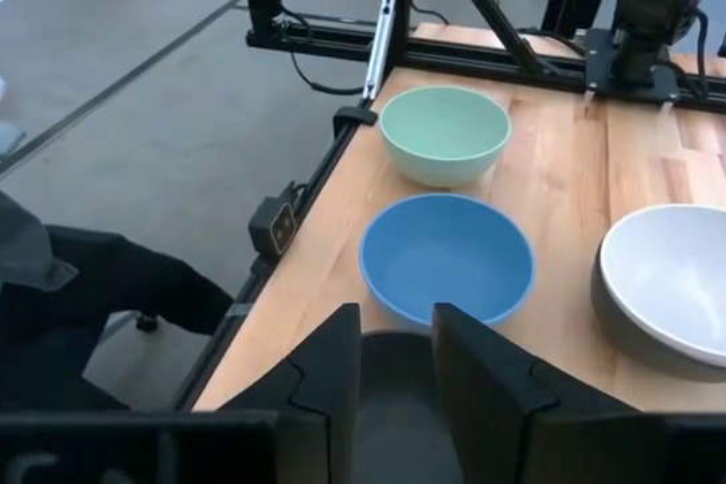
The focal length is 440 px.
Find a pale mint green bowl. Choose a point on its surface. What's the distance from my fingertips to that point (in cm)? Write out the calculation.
Where the fingertips would meet: at (403, 319), depth ~ 10.9 cm
Pale mint green bowl: at (442, 123), depth ~ 56.0 cm
Forward = object depth - fingertip depth = 56.0 - 10.9 = 45.1 cm
Right of the fingertips ~ 9.5 cm
Down from the fingertips ~ -17.5 cm
Distance = sqrt(forward**2 + right**2 + down**2) = sqrt(45.1**2 + 9.5**2 + (-17.5)**2) = 49.3 cm
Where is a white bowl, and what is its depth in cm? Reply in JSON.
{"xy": [697, 262], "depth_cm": 39.1}
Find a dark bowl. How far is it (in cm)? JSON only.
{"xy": [405, 455], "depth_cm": 30.3}
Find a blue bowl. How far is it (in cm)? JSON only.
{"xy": [442, 250], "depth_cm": 44.7}
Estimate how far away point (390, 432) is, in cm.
31.5
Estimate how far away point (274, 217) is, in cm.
43.8
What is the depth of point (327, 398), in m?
0.06
